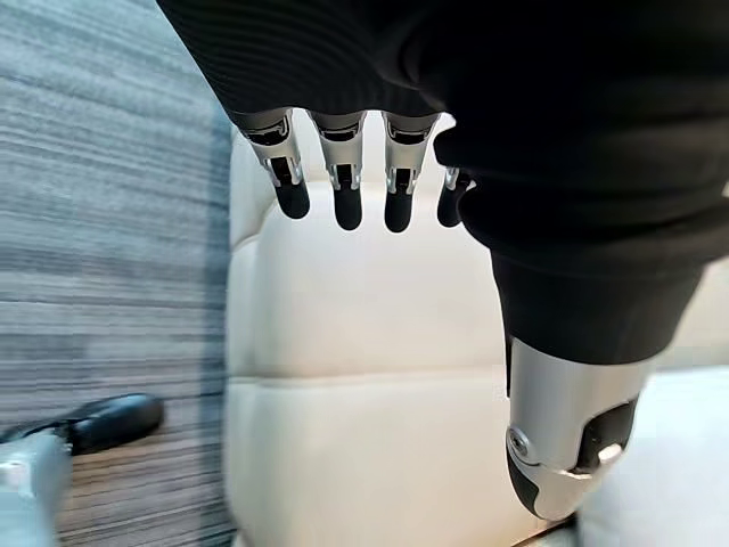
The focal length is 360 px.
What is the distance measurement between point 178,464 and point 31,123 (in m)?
0.55

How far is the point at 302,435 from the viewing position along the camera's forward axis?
0.953 feet

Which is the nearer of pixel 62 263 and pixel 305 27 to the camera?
pixel 305 27

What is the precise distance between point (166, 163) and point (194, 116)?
10.6 cm

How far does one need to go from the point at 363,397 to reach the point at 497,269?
25.4cm

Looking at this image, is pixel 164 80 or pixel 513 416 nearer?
pixel 513 416

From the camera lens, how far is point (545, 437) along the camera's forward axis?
0.225ft

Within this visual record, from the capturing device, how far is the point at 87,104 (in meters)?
0.55

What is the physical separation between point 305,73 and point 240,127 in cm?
4.9

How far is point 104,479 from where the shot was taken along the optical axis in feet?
1.60

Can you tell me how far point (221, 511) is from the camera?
558 mm

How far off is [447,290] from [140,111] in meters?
0.60

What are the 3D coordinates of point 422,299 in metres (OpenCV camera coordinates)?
(0.048, 0.006, 0.332)

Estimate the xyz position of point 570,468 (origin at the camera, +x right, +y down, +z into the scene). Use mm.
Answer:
(39, 35, 69)

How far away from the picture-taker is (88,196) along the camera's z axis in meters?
0.54

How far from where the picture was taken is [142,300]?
54.8cm

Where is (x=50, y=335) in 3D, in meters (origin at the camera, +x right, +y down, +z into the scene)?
(-0.441, 0.059, 0.485)

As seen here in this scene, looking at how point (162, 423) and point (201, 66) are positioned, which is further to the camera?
point (162, 423)

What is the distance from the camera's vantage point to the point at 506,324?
0.222 feet

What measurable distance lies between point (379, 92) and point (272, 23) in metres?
0.03

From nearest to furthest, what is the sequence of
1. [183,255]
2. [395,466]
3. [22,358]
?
[395,466]
[22,358]
[183,255]

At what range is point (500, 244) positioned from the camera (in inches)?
2.20

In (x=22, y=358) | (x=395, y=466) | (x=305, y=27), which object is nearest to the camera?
(x=305, y=27)
